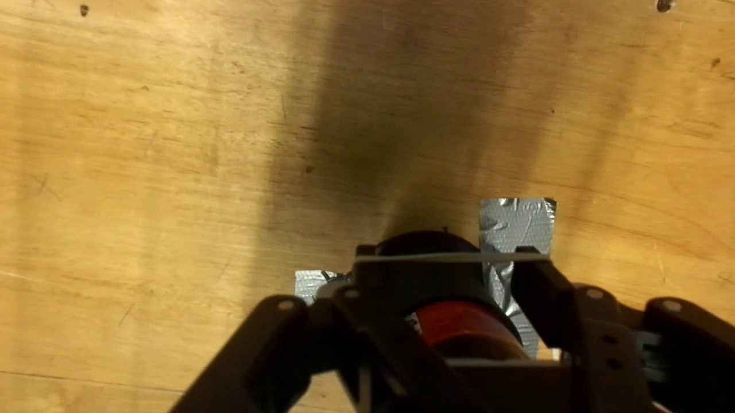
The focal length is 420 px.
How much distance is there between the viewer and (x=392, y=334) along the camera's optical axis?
9.7cm

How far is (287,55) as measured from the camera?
0.772ft

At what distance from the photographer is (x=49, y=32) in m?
0.224

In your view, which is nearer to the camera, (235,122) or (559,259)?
(235,122)

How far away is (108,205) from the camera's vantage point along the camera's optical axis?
249 millimetres

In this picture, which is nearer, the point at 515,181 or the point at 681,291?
the point at 515,181

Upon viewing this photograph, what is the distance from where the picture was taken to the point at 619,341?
9.4cm

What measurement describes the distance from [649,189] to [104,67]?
332mm

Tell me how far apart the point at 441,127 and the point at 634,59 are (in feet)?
0.394

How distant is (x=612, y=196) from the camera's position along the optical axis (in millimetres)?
269

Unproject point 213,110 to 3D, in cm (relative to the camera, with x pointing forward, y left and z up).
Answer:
(24.0, 8.9, 5.6)

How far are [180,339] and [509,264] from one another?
0.219m

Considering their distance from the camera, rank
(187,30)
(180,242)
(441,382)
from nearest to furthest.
(441,382)
(187,30)
(180,242)

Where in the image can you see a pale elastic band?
(424, 258)

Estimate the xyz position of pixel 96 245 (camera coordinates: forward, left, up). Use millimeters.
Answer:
(254, 164, -22)

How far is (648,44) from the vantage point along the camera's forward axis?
247 mm

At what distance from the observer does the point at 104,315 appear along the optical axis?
0.265m

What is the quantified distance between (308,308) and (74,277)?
0.211 metres
